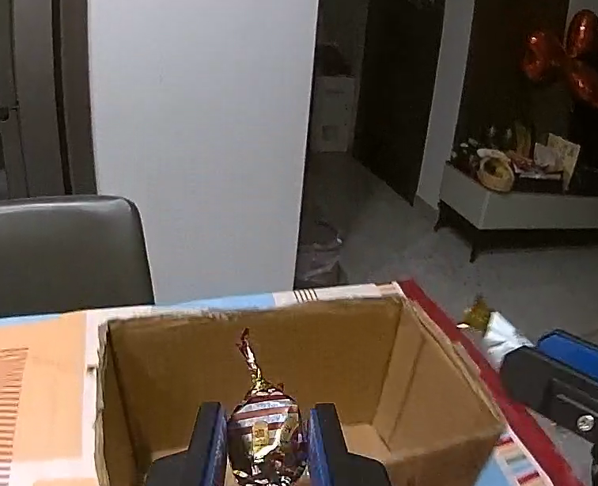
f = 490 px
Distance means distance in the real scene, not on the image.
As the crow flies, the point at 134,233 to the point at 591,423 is 0.59 m.
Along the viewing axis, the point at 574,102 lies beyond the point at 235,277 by 0.82 m.
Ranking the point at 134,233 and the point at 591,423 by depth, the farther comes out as the point at 134,233.
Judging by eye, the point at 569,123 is 2.41 m from the camera.
